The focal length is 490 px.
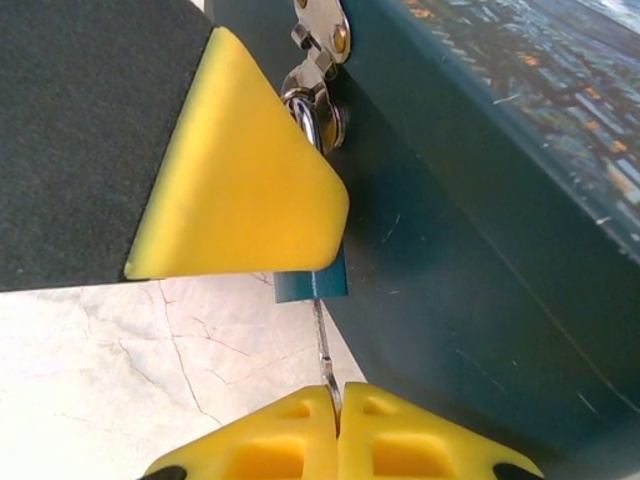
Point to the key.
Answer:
(324, 345)

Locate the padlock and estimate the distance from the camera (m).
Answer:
[310, 285], 0.090 m

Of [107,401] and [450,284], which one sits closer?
[450,284]

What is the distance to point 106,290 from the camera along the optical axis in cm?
19.8

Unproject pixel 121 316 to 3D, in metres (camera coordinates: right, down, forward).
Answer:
(-0.077, 0.030, 0.191)

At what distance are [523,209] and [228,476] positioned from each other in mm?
53

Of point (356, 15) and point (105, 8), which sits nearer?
point (105, 8)

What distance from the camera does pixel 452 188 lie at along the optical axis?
73mm

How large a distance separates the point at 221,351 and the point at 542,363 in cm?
12.8

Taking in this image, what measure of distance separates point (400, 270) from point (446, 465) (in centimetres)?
4.4

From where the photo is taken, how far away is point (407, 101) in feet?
0.249

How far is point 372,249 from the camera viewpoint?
0.375 feet

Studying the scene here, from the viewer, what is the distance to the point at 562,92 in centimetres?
6.5

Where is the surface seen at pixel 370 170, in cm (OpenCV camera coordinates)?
(1.0, -1.4, 10.0)

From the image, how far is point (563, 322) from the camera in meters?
0.061

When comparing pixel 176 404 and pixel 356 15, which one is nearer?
pixel 356 15

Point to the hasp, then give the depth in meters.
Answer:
[321,9], 0.088 meters

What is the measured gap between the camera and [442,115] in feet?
0.228

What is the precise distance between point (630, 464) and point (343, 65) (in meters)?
0.078

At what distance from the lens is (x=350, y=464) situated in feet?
0.214

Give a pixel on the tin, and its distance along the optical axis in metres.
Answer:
(497, 214), 0.066 metres
